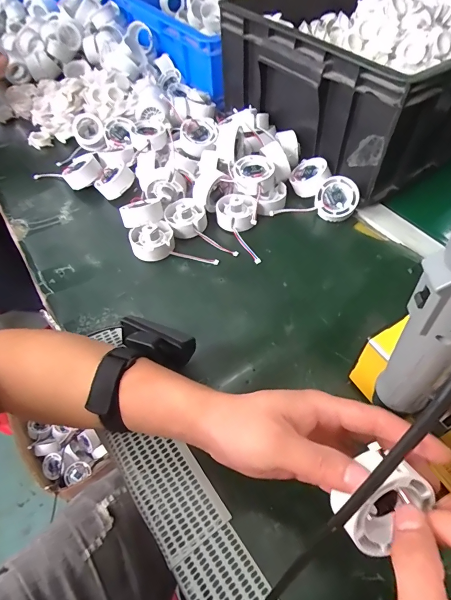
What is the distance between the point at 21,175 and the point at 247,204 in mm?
386

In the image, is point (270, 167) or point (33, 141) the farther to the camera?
point (33, 141)

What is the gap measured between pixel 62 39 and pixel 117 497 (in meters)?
0.923

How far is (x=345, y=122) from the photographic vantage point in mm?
467

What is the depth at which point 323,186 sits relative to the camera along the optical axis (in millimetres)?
485

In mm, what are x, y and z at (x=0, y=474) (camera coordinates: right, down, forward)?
(-634, 493, 1026)

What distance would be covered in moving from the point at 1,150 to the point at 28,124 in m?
0.126

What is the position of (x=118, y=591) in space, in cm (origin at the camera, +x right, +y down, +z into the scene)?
(-12.7, 34.6, 43.1)

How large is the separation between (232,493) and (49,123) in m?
0.686

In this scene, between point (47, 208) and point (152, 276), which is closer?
point (152, 276)

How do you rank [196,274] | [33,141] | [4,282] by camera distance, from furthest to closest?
1. [4,282]
2. [33,141]
3. [196,274]

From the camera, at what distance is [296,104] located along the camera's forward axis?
0.527 metres

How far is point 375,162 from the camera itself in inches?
18.11

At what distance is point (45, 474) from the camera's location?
2.639 feet

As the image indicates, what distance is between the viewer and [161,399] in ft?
0.892

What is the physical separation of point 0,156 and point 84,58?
341 millimetres

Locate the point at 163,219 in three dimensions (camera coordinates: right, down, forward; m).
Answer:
(-0.082, -0.106, 0.480)

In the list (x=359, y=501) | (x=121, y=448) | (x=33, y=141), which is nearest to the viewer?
(x=359, y=501)

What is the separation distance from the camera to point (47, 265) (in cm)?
46.7

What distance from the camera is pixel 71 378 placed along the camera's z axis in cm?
29.3

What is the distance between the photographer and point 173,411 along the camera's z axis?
26.5 cm

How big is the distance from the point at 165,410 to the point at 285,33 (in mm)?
487

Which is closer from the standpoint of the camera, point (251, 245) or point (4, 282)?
point (251, 245)
